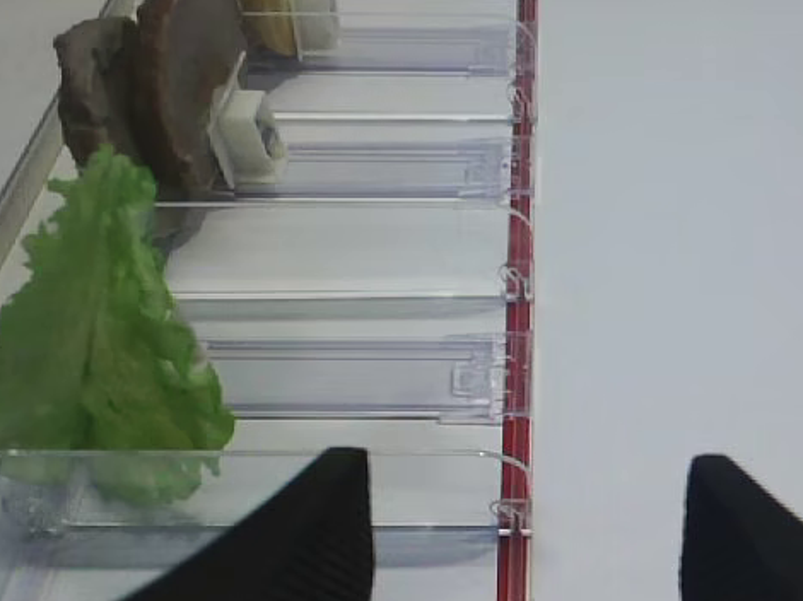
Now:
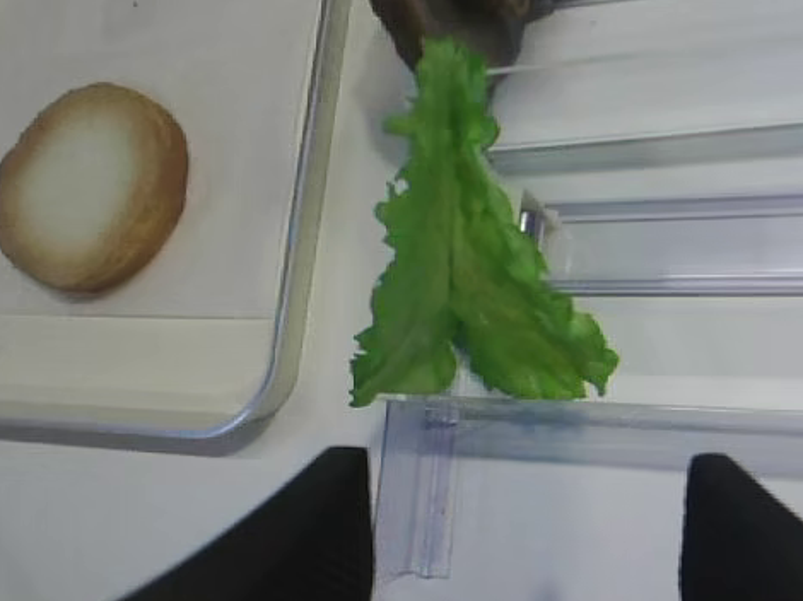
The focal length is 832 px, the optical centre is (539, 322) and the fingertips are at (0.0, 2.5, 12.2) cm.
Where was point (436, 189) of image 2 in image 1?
[89, 255]
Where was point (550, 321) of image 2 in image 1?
[174, 370]
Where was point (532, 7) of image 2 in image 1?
[214, 189]
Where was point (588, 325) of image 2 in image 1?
[208, 373]
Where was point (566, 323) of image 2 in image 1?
[187, 367]
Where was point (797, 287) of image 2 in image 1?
[405, 413]
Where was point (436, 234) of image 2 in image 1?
[80, 299]
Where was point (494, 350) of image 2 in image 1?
[117, 444]
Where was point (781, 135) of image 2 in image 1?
[407, 303]
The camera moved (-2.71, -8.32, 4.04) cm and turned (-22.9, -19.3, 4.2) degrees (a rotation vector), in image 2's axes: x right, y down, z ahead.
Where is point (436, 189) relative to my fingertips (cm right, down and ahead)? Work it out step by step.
Same point in image 1: (89, 255)
Lens distortion: small
Corrected for the turn = (89, 255) rotated by (22.9, 19.3, -4.2) degrees = (365, -58)
Disparity in y = -58 − 189 = -247 px
Pixels from centre = -58 − 322 = -380 px
Depth = (focal length × move down − pixels from centre × move ahead) ÷ disparity = (832 × (-8.32) − (-380) × 4.04) ÷ (-247) = (-6922.24 − (-1535.2)) ÷ (-247) = -5387.04 ÷ (-247) = 21.8 cm
Right of the camera = (x − centre x) × depth ÷ focal length = (436 − 539) × 21.8 ÷ 832 = -2.7 cm
Down from the camera = (y − centre y) × depth ÷ focal length = (189 − 322) × 21.8 ÷ 832 = -3.5 cm
From the fingertips = (right, down, depth) − fingertips = (-2.7, -3.5, 21.8) − (0.0, 2.5, 12.2) = (-2.7, -6.0, 9.6) cm
Between the fingers? no
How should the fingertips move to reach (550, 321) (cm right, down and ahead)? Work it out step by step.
Same point in image 1: (174, 370)
Lens distortion: small
Corrected for the turn = (174, 370) rotated by (22.9, 19.3, -4.2) degrees = (460, 50)
Disparity in y = 50 − 321 = -271 px
Pixels from centre = 50 − 322 = -272 px
Depth = (focal length × move down − pixels from centre × move ahead) ÷ disparity = (832 × (-8.32) − (-272) × 4.04) ÷ (-271) = (-6922.24 − (-1098.88)) ÷ (-271) = -5823.36 ÷ (-271) = 21.5 cm
Right of the camera = (x − centre x) × depth ÷ focal length = (550 − 539) × 21.5 ÷ 832 = 0.3 cm
Down from the camera = (y − centre y) × depth ÷ focal length = (321 − 322) × 21.5 ÷ 832 = 0.0 cm
From the fingertips = (right, down, depth) − fingertips = (0.3, 0.0, 21.5) − (0.0, 2.5, 12.2) = (0.3, -2.5, 9.3) cm
Between the fingers? no
